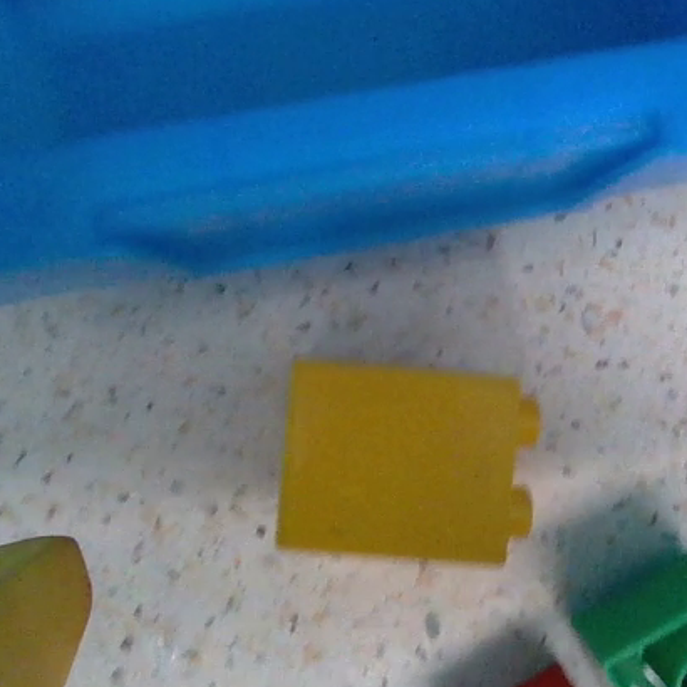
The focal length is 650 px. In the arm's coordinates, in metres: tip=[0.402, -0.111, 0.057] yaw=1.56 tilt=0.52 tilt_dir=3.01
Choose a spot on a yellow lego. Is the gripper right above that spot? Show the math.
Yellow lego: pixel (397, 453)
Spot straight below the gripper: (395, 548)
Offset right in the image ≈ 0.001 m
Offset up in the image ≈ 0.016 m
Image right, in the arm's axes = (cos(yaw), sin(yaw)) = (cos(1.56), sin(1.56)) = (0.011, 1.000)
Image up, in the arm's axes = (-sin(yaw), cos(yaw)) = (-1.000, 0.011)
Move = offset right × image right + offset up × image up = 0.001 × (0.011, 1.000) + 0.016 × (-1.000, 0.011) = (-0.016, 0.001) m
Target = tip + move = (0.402, -0.111) + (-0.016, 0.001) = (0.386, -0.110) m
Length of the move = √((-0.016)² + 0.001²) = 0.016 m
Lined up (within 0.02 m)? 0.016 < 0.02, so yes
